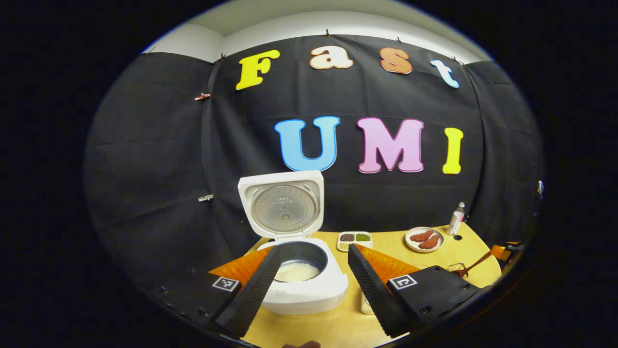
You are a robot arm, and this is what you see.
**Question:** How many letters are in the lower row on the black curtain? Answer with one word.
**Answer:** Three

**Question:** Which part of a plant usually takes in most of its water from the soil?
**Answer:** The roots

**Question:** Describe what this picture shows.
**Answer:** A fisheye view past two gripper fingers shows an open white rice cooker on a wooden table with some dishes and a bottle, in front of a black curtain with colorful letters.

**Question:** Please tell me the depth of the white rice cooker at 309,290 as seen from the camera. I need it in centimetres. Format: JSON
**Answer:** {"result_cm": 23.1}

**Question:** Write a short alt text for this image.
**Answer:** Gripper near an open rice cooker

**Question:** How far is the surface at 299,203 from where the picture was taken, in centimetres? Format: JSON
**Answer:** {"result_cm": 45.8}

